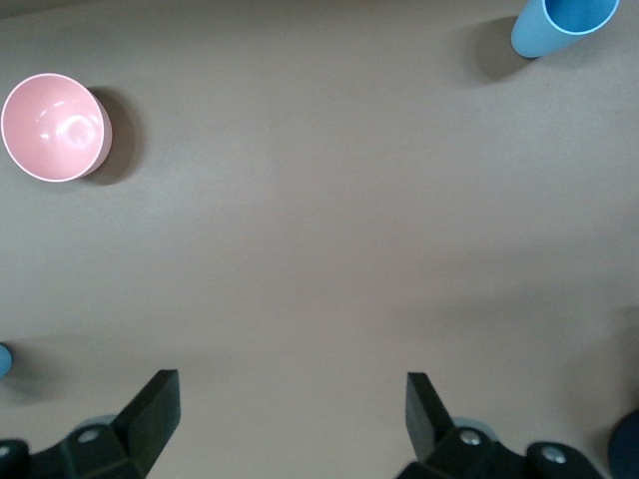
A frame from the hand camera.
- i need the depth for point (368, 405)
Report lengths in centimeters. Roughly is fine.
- 57 cm
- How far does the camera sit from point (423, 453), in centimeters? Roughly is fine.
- 12 cm
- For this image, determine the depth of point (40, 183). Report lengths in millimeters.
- 552 mm
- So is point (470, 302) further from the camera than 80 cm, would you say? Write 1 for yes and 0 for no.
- 0
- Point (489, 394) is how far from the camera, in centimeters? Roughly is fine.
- 55 cm
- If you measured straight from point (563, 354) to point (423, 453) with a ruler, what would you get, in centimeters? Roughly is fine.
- 53 cm
